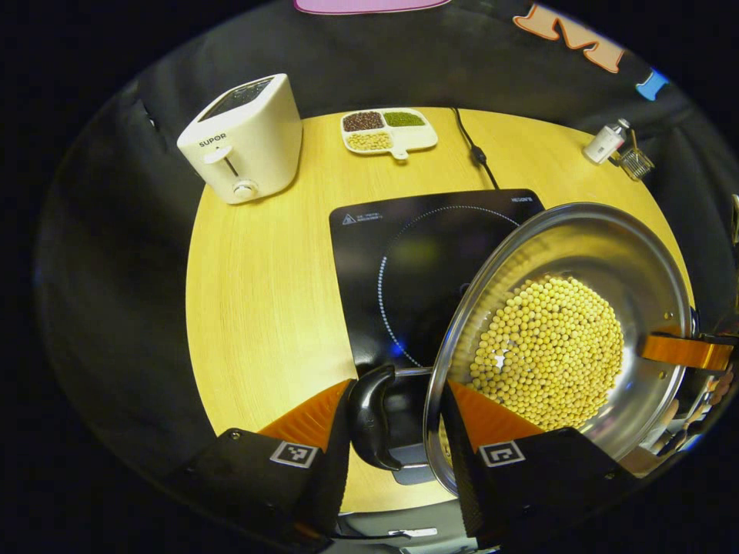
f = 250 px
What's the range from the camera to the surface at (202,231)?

28.9 cm, roughly.

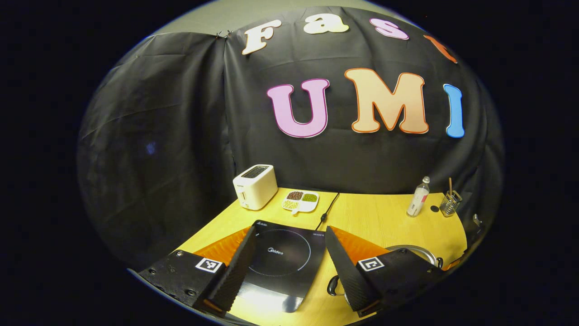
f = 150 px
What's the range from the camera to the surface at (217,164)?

73.3 cm, roughly.

